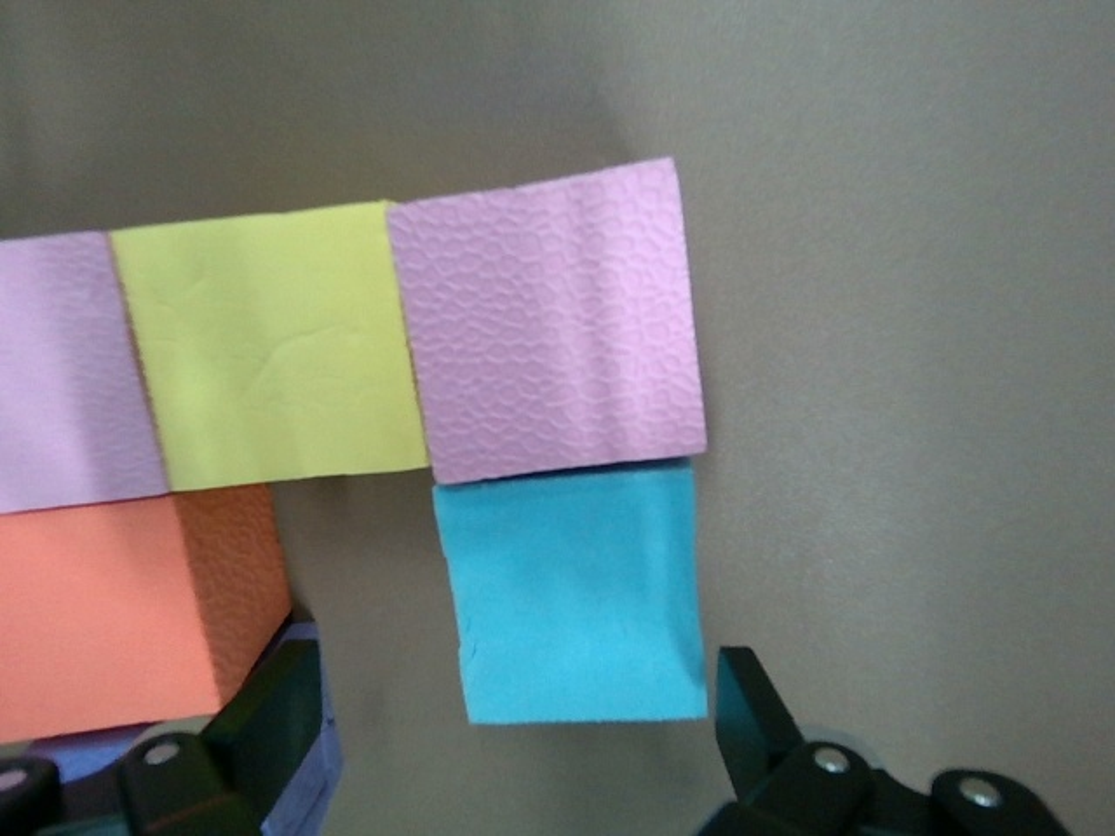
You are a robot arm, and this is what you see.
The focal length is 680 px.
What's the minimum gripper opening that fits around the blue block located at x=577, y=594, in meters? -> 0.055 meters
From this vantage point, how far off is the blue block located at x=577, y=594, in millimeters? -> 150 millimeters
